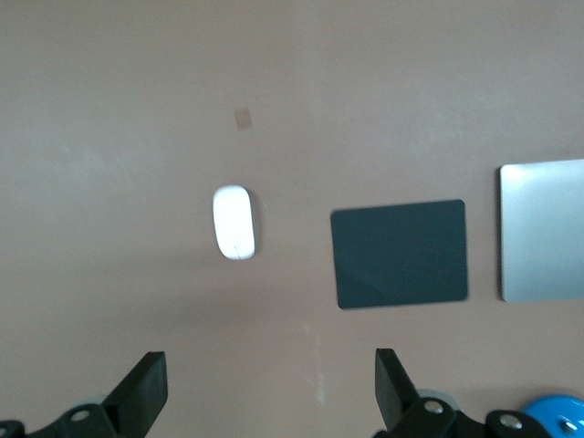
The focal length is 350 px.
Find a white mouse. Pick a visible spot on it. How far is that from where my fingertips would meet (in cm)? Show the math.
Where the fingertips would meet: at (272, 356), depth ≈ 16.4 cm
White mouse: at (232, 203), depth ≈ 55.6 cm
Ahead = object depth − fingertip depth = 55.6 − 16.4 = 39.2 cm
Right of the fingertips ≈ -8.8 cm
Down from the fingertips ≈ -9.4 cm
Distance = √(ahead² + right² + down²) = √(39.2² + (-8.8)² + (-9.4)²) = 41.3 cm
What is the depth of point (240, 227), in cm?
55.9
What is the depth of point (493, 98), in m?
0.52
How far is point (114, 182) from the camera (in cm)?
57.8
